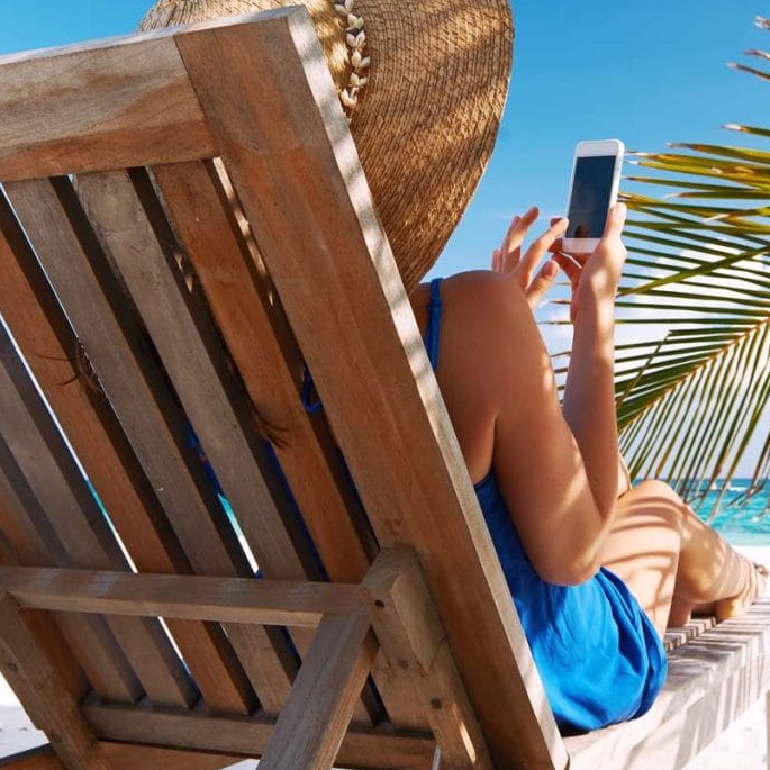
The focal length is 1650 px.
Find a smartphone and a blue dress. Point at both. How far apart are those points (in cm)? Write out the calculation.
Smartphone: at (591, 192), depth ≈ 183.6 cm
Blue dress: at (573, 622), depth ≈ 172.1 cm
Difference in the image plane ≈ 46.6 cm
Depth difference = 183.6 - 172.1 = 11.5 cm
Straight-line distance = sqrt(difference in the image plane^2 + depth difference^2) = sqrt(46.6^2 + 11.5^2) = 48.0 cm
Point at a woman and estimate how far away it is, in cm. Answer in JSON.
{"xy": [480, 323], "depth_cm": 153.2}
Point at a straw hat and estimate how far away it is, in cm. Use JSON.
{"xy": [385, 53], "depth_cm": 158.3}
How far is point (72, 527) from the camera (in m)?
1.66
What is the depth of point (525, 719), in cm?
151.2
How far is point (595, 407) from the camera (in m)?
1.66
